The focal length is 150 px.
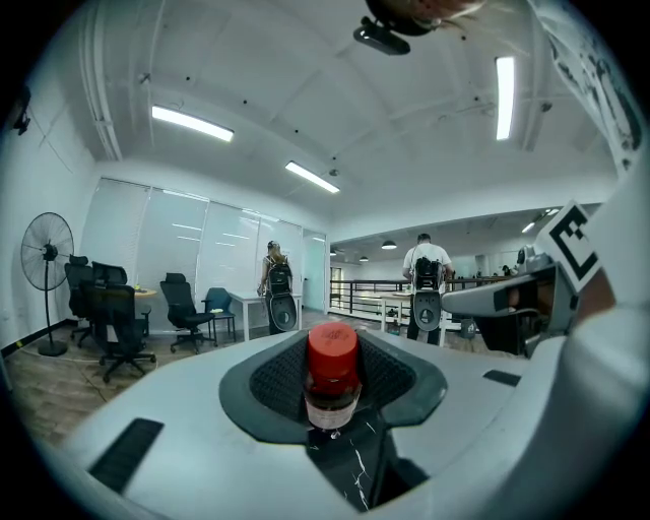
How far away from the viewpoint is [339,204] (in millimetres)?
4475

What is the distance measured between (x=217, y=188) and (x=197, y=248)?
121.4 centimetres

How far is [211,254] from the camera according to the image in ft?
7.650

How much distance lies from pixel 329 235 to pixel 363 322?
2652mm

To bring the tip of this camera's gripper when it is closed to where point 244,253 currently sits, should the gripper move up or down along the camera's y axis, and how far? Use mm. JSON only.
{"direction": "up", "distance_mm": 136}

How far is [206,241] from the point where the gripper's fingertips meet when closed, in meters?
3.070

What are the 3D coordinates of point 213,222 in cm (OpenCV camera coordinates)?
(-208.1, -63.3, 237.3)

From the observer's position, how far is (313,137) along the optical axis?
2.598 meters

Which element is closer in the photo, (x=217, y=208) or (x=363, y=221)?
(x=217, y=208)

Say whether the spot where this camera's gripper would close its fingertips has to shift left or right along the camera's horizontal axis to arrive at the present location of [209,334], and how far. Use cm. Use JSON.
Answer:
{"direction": "left", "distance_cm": 187.0}

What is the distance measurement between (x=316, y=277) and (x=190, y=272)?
3166 mm

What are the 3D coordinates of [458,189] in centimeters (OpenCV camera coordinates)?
(261.4, -137.2, 236.7)

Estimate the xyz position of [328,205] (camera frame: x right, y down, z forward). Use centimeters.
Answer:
(1.2, -163.7, 466.1)

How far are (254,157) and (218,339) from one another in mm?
3586

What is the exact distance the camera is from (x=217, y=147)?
2.338 meters

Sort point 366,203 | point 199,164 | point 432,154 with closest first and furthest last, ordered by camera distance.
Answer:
point 199,164 < point 432,154 < point 366,203

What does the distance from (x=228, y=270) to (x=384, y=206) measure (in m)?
3.688

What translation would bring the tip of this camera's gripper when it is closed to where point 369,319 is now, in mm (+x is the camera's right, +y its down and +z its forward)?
(1010, 1486, 3471)

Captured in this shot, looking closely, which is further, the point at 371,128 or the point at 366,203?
the point at 366,203

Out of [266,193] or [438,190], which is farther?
[266,193]

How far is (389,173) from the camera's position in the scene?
3453 mm

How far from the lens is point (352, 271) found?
5.775 metres

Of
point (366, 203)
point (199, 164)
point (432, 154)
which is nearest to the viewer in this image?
point (199, 164)

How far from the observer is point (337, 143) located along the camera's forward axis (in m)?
2.753

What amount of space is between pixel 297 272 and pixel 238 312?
62.68 inches

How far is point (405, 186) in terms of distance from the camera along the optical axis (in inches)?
124.02

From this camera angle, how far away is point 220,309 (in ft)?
7.130
